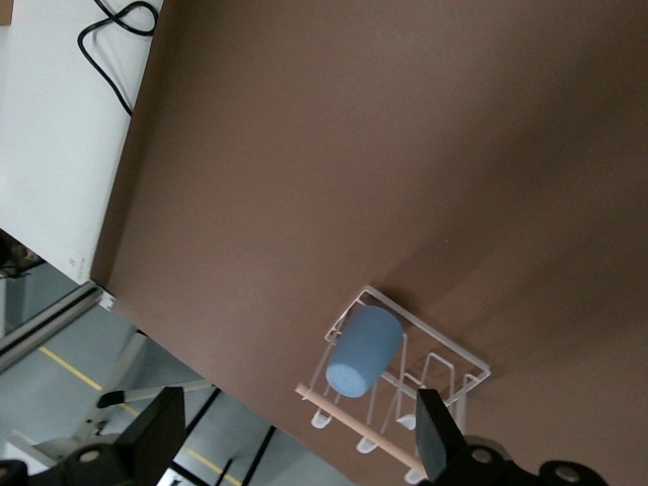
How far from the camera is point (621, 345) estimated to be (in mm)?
497

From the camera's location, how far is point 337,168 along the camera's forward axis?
1.651 ft

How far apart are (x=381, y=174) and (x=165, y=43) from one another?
12.51 inches

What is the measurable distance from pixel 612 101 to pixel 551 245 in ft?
0.54

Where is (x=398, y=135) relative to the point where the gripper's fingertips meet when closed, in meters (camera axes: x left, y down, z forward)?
(-0.094, -0.193, 0.294)

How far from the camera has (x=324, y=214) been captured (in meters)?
0.54

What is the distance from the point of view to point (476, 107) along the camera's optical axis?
41.8 centimetres

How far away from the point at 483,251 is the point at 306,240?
241 mm

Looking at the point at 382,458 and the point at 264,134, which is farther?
the point at 382,458

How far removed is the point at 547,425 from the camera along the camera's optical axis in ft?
1.97

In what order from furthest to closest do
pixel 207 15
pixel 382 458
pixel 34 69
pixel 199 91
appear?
pixel 382 458 → pixel 34 69 → pixel 199 91 → pixel 207 15

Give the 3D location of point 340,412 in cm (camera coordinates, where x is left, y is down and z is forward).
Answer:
(-1.6, 20.1, 47.7)

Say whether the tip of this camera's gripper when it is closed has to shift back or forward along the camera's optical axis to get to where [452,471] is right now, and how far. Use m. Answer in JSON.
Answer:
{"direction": "back", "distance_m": 0.066}

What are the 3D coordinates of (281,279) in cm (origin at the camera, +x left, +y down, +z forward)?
(7.2, 5.2, 62.5)

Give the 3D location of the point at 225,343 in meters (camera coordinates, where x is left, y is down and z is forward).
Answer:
(0.195, 0.184, 0.749)

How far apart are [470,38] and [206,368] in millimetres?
733

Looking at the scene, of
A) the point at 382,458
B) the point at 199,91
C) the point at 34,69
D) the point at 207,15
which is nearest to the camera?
the point at 207,15

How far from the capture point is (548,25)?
366 millimetres

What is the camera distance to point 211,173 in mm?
569

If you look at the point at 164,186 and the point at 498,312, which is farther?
the point at 164,186

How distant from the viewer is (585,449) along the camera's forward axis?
1.958 feet

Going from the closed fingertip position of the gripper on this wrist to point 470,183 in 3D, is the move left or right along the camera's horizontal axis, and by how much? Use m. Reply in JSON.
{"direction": "right", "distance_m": 0.178}

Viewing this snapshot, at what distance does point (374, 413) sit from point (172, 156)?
553 millimetres

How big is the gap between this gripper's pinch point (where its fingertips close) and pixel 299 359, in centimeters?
56.0

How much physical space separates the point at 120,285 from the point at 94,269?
6.2 cm

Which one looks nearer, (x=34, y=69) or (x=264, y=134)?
(x=264, y=134)

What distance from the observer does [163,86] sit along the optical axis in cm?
52.4
